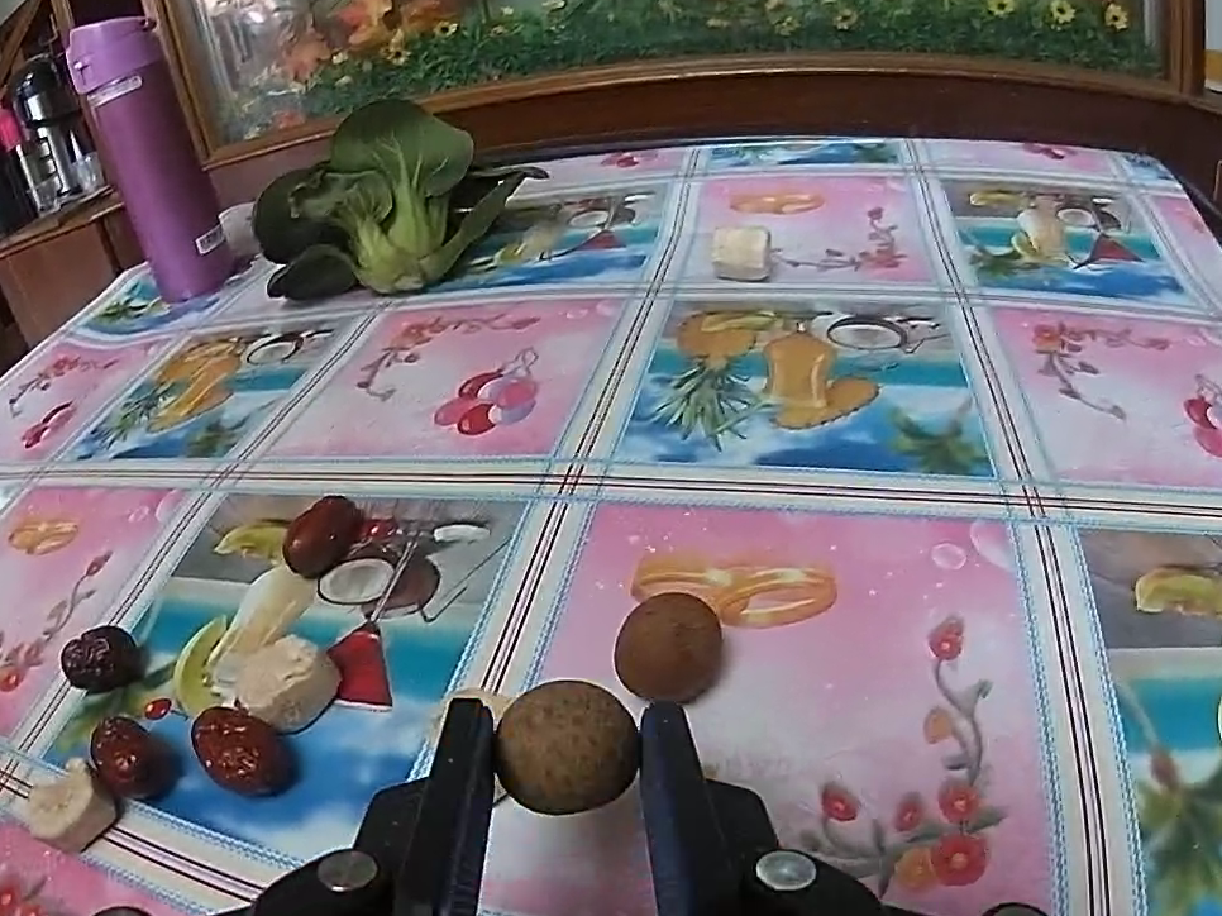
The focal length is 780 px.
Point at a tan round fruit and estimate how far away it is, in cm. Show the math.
Pixel: (563, 740)
Endpoints: (567, 681), (567, 814)
Span in pixels = 814 − 681 = 133 px
Actual span ≈ 2.1 cm
Distance = focal length × actual span ÷ span in pixels = 780 × 2.1 ÷ 133 = 12.3 cm
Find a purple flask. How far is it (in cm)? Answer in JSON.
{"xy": [120, 79], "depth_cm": 39.7}
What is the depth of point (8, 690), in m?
0.217
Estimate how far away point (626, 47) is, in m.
1.094
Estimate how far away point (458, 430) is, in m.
0.285
